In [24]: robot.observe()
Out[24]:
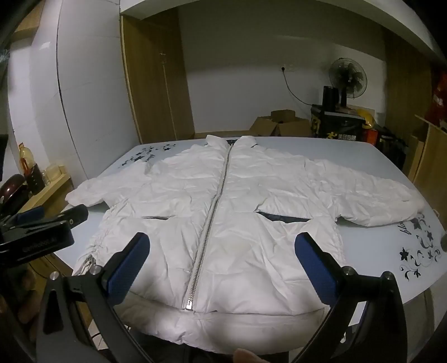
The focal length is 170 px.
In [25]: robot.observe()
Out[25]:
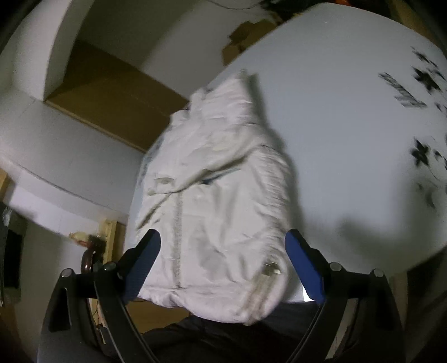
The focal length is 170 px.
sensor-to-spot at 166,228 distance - 33.3 cm
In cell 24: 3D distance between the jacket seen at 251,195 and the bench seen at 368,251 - 30.5 cm
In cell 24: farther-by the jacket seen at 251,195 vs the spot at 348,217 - 10.4 cm
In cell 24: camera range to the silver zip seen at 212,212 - 37.8 cm
